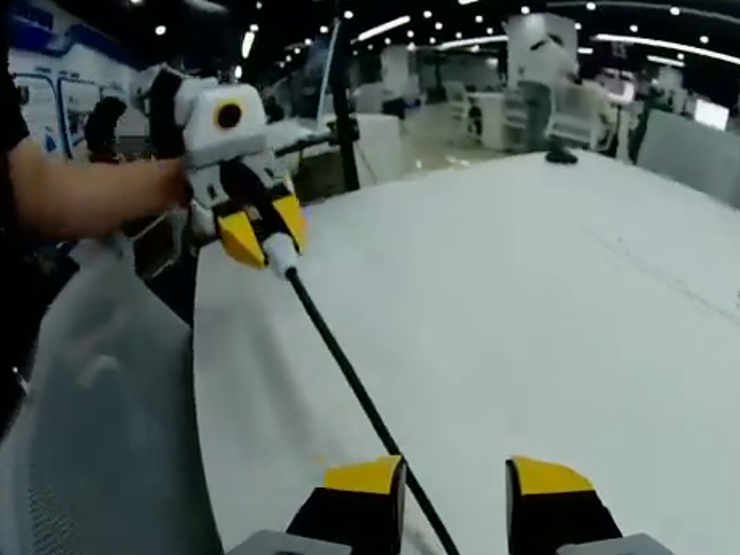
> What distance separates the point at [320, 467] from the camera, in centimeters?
around 23.5 centimeters
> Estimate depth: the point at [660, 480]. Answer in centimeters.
around 14.6 centimeters
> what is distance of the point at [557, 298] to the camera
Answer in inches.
around 13.7 inches
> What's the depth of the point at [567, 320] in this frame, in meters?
around 0.315 meters
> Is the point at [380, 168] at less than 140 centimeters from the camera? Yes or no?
no
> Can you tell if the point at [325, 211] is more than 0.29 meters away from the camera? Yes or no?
yes
